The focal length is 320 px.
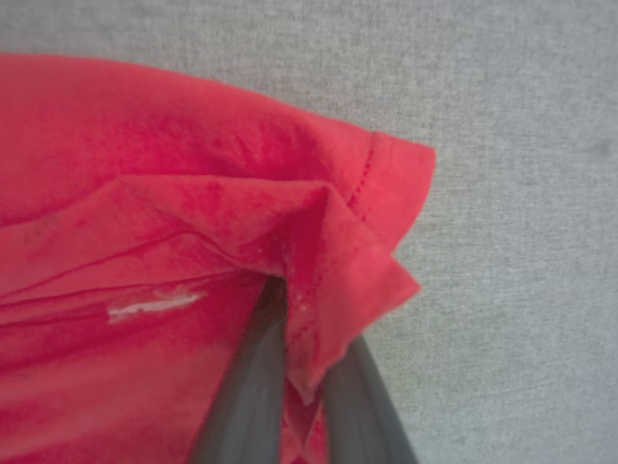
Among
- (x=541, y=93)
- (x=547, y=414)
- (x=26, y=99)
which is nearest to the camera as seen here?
(x=26, y=99)

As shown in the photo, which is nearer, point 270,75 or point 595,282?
point 270,75

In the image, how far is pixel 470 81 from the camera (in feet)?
0.351

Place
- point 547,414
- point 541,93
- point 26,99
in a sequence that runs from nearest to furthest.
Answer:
point 26,99
point 541,93
point 547,414

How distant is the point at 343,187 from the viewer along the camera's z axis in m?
0.092

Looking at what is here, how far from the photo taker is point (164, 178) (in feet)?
0.278

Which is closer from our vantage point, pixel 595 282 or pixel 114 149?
pixel 114 149

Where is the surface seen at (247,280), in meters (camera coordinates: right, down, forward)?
(-0.019, 0.015, 0.097)

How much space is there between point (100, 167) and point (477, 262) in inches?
4.97

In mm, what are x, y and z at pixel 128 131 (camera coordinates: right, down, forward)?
(-48, -27, 82)

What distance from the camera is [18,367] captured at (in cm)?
8.4

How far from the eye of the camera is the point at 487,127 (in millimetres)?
111

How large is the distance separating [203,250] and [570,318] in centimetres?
14.4

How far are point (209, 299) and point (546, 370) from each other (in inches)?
5.42

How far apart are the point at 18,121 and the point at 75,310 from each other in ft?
0.176

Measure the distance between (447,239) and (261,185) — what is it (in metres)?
0.069

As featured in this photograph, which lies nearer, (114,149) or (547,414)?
(114,149)

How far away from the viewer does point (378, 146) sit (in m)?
0.095

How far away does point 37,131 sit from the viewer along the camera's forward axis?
0.256ft

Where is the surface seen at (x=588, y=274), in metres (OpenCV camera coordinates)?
(0.111, 0.017, 0.130)

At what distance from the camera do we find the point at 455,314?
0.120m

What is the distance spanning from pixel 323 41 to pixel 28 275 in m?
0.105

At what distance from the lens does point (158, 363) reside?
93mm
